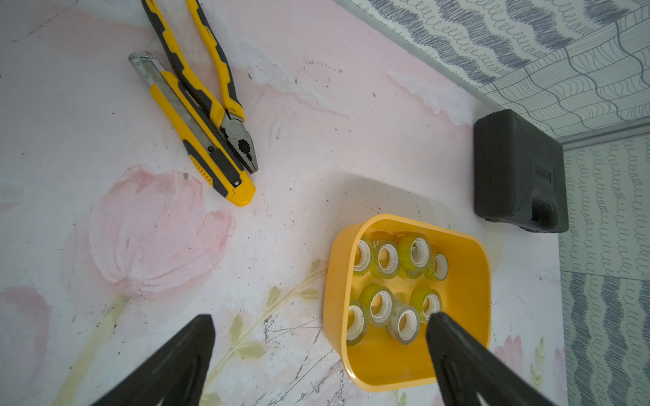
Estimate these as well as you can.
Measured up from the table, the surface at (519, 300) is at 0 cm.
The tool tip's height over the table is 17 cm.
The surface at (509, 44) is 8 cm above the table.
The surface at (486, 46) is 5 cm above the table.
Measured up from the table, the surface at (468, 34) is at 5 cm.
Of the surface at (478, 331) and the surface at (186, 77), the surface at (478, 331) is higher.
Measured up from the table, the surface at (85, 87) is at 0 cm.
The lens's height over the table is 25 cm.
